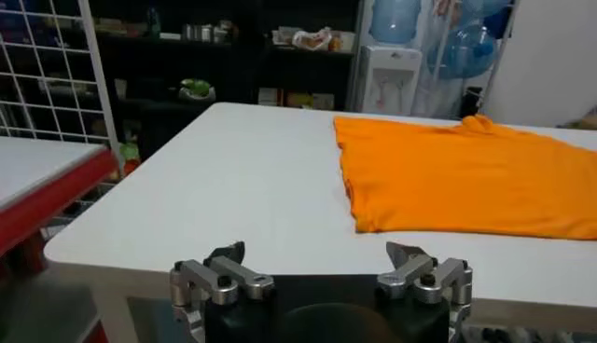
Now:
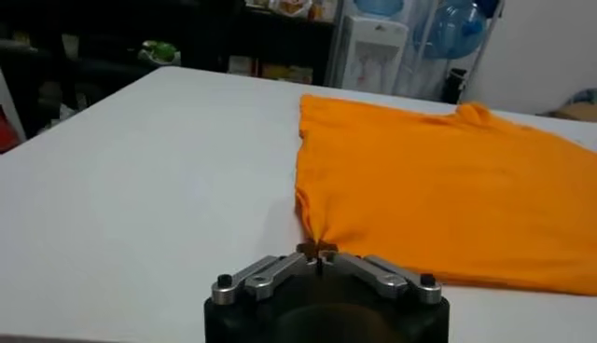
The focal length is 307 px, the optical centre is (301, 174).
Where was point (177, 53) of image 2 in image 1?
[211, 88]
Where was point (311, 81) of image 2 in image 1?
[333, 106]
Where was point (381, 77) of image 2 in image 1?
[400, 99]
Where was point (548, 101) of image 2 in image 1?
[568, 112]
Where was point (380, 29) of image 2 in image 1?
[395, 56]
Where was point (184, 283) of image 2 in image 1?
[273, 250]
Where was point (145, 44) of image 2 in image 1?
[183, 82]
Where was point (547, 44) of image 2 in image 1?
[561, 58]
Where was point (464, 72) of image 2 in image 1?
[479, 90]
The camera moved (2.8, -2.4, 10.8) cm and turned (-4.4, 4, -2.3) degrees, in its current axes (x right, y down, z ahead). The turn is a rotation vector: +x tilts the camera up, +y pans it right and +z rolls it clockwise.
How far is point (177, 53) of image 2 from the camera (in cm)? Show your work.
Same point in image 1: (211, 88)
Lens distortion: small
Without the rotation = (211, 88) rotated by (4.4, -4, 2.3) degrees = (189, 55)
Shift in x = 189 - 177 = 12 px
Pixels from centre = 189 - 301 = -112 px
Depth = (focal length * move right - pixels from centre * move ahead) / shift = (307 * 2.8 - (-112) * 10.8) / 12 = (859.6 - (-1209.6)) / 12 = 2069.2 / 12 = 172.4 cm
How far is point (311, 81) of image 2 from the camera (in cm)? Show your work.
Same point in image 1: (333, 106)
Lens distortion: small
Without the rotation = (333, 106) rotated by (4.4, -4, 2.3) degrees = (315, 82)
Shift in x = 315 - 311 = 4 px, too small to triangulate
Depth by eye ≈ 193.1 cm
